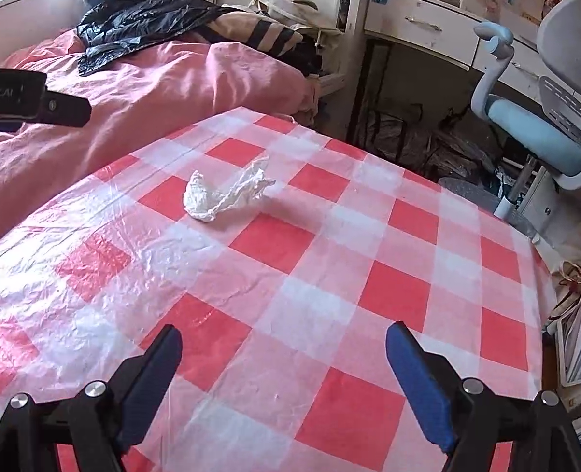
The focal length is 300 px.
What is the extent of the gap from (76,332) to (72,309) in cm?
2.0

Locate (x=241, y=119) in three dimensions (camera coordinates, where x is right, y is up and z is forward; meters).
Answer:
(-0.072, 0.172, 0.412)

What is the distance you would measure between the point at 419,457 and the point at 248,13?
0.854 m

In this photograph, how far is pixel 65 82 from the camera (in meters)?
0.383

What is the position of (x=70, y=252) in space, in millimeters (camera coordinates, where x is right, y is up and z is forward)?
(-186, -12, 202)

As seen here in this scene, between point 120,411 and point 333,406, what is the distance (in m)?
0.128

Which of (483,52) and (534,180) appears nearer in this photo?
(483,52)

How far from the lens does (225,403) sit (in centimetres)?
14.5

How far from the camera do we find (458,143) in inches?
45.24

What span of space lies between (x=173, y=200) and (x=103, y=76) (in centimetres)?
37.7

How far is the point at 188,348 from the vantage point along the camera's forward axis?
16.7 centimetres

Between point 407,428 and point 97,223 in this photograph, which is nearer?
point 407,428

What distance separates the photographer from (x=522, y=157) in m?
1.067

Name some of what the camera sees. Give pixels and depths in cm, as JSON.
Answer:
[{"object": "white desk", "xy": [424, 28], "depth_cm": 75.0}, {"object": "cloth", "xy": [332, 312], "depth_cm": 20.2}, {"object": "tissue", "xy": [226, 197], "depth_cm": 25.6}]

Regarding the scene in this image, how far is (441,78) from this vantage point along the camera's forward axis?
1.194m

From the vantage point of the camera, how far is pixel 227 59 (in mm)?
511

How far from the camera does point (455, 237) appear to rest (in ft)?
0.933

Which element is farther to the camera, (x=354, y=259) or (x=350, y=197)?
(x=350, y=197)
